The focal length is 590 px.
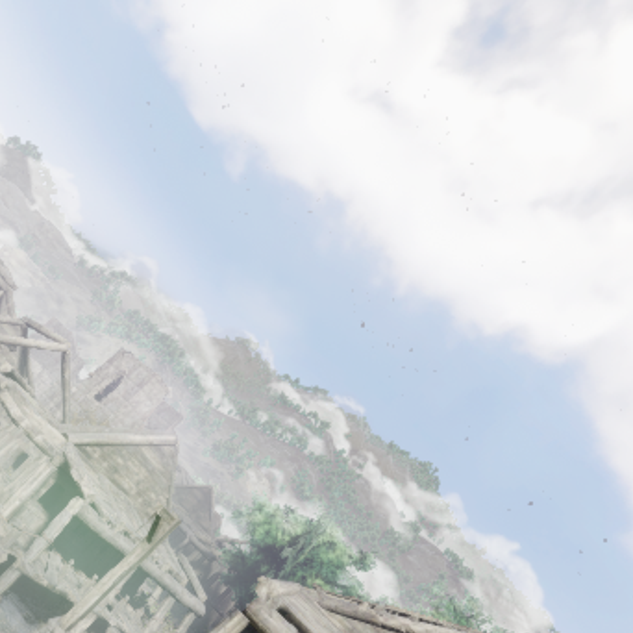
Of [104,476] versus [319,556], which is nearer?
[104,476]

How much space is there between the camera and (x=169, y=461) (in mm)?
23321

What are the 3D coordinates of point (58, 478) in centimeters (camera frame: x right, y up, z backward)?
(-885, -558, -1874)

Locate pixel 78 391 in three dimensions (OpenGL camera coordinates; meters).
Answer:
(-17.64, -5.62, -41.14)

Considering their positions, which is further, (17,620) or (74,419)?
(74,419)

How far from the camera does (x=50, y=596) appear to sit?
65.5ft

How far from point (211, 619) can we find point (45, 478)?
35308mm

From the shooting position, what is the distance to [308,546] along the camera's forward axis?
115 feet

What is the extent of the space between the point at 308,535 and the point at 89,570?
14.4 meters

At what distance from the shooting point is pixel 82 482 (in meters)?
17.6

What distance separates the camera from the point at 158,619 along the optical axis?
22.8 m

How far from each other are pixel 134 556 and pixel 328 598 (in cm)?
486

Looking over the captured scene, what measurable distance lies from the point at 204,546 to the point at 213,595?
682cm

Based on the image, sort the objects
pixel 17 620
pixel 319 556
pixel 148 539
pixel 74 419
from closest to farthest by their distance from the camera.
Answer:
1. pixel 148 539
2. pixel 17 620
3. pixel 319 556
4. pixel 74 419

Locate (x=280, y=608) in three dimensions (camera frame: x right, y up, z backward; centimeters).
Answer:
(-82, -629, -1233)

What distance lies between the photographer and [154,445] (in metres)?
22.2

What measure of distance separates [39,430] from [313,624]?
1211 cm

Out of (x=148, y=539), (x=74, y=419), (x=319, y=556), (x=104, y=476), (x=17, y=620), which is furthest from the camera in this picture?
(x=74, y=419)

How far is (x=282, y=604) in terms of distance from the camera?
486 inches

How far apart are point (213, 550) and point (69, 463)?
27449mm

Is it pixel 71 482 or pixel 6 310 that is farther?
pixel 6 310

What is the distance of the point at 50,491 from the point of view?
22259 millimetres

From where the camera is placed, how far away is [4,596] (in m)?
17.6
